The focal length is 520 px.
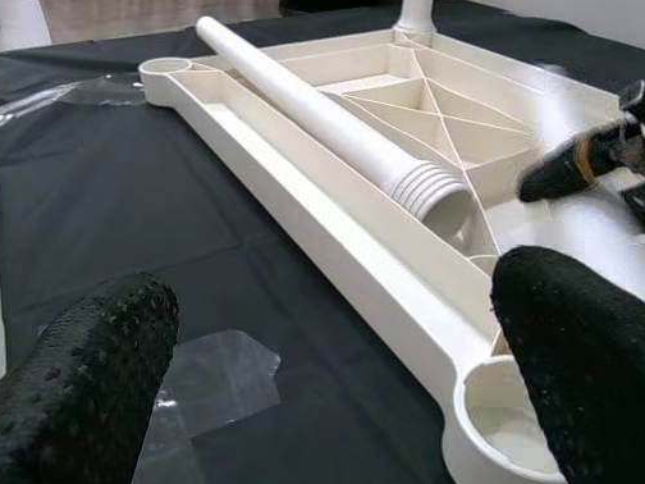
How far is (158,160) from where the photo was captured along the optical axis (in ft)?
1.459

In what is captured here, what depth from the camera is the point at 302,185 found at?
398mm

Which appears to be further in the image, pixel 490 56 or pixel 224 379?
pixel 490 56

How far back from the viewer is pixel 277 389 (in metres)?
0.254

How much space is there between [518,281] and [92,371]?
70mm

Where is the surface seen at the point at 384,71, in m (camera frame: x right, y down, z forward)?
(0.074, -0.205, 0.627)

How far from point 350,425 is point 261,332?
0.074 metres

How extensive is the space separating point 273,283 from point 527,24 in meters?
0.734

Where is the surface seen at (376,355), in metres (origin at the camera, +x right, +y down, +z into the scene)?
(0.028, 0.059, 0.273)

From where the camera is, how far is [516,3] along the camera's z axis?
938 millimetres

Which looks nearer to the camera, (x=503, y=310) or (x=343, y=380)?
(x=503, y=310)

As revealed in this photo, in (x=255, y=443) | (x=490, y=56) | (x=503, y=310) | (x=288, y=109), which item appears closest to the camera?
(x=503, y=310)

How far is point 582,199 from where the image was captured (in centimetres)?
26.8

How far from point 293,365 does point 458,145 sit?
0.846ft

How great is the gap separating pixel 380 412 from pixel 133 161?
312mm

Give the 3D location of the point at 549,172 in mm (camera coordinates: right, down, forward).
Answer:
(119, -37, 277)

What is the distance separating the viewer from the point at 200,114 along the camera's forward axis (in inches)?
18.18

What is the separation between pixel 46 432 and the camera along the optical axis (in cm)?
5.7

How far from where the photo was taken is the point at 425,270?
0.305 m

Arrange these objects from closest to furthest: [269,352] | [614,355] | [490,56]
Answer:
[614,355] → [269,352] → [490,56]

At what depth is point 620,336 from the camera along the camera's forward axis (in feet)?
0.225

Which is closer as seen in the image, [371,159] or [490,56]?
[371,159]

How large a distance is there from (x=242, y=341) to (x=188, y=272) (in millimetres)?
71
